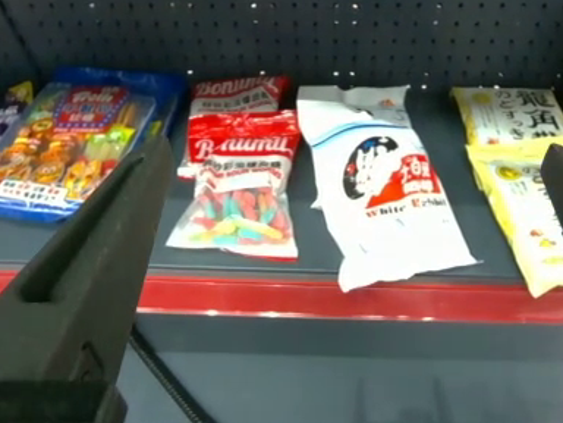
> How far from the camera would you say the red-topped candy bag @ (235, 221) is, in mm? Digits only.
446
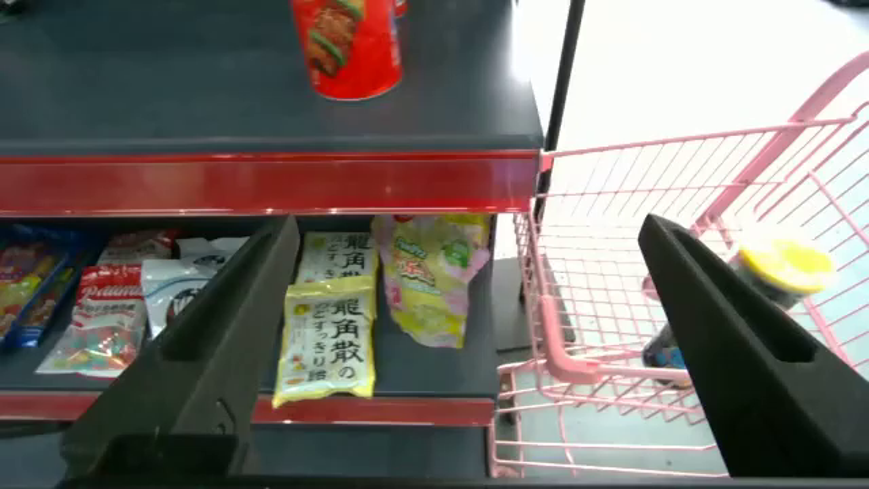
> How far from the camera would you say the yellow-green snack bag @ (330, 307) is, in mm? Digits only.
610
